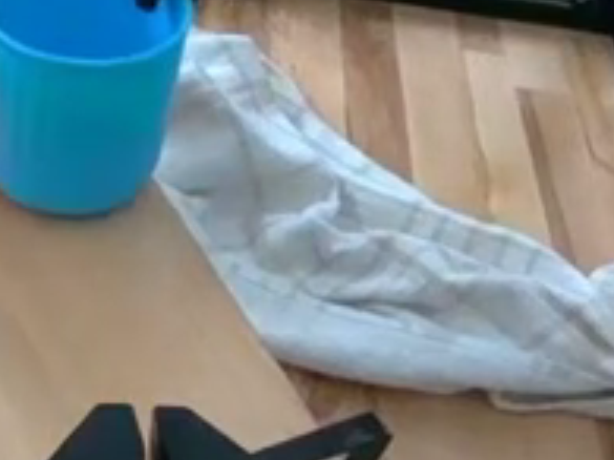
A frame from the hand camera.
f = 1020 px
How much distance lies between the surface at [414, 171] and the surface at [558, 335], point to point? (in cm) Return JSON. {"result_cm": 18.1}
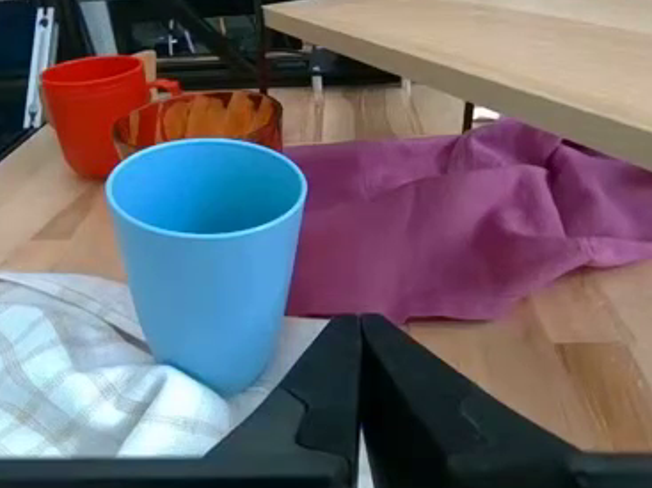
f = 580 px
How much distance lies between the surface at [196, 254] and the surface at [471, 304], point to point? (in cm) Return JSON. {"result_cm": 17.5}
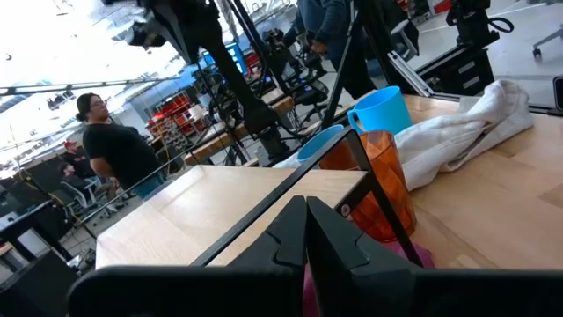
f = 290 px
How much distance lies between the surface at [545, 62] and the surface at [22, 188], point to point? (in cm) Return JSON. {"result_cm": 614.1}
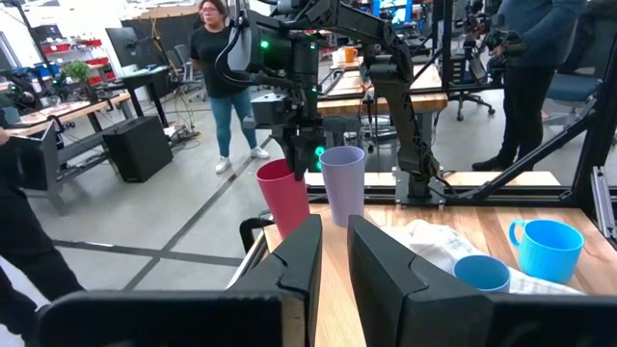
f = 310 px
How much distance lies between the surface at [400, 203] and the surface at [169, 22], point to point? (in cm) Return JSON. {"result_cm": 506.7}
